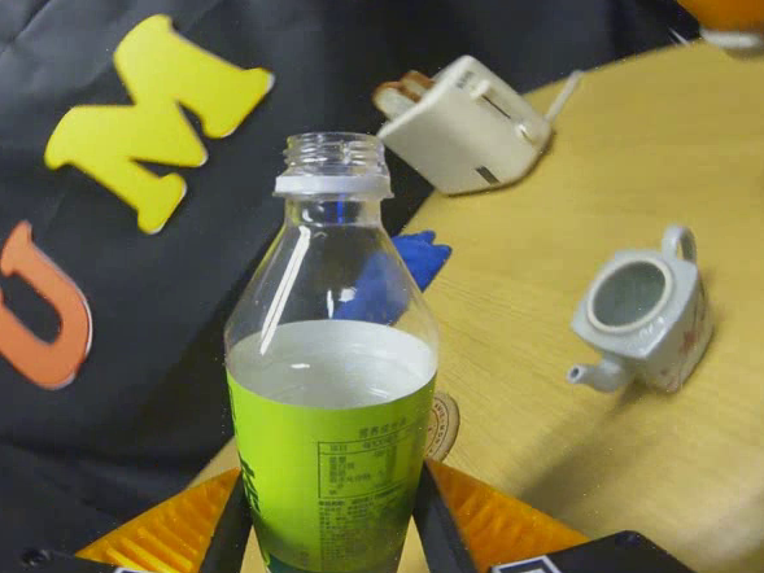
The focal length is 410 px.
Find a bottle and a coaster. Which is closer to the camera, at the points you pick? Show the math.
Bottle: pixel (332, 331), depth ~ 9.4 cm
Coaster: pixel (442, 415), depth ~ 31.0 cm
Comparison: 9.4 < 31.0
Closer to the camera: bottle
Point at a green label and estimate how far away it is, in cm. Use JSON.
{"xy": [332, 460], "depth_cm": 9.2}
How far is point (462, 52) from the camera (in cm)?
56.4
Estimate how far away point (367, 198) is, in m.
0.099
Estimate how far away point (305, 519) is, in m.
0.097
